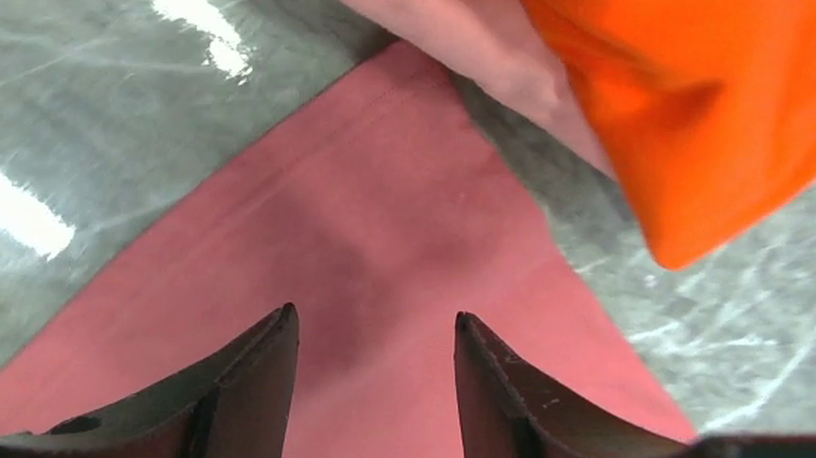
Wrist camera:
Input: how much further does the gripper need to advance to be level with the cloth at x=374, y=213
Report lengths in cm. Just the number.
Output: 7.6
